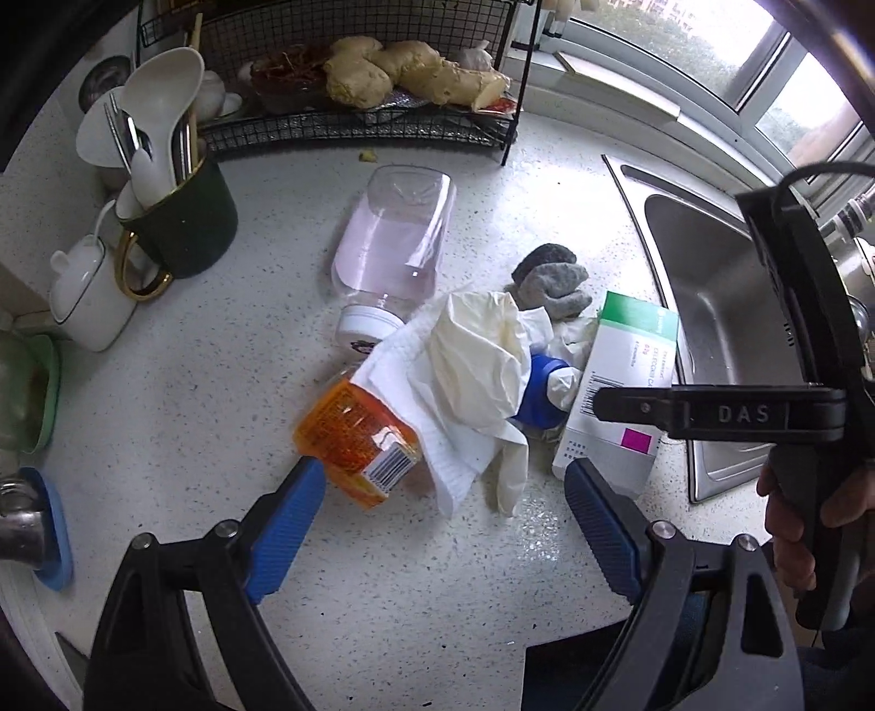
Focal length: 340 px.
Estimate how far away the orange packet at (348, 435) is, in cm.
16.5
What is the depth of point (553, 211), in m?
0.297
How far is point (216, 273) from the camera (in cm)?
23.3
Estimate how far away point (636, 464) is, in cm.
18.8
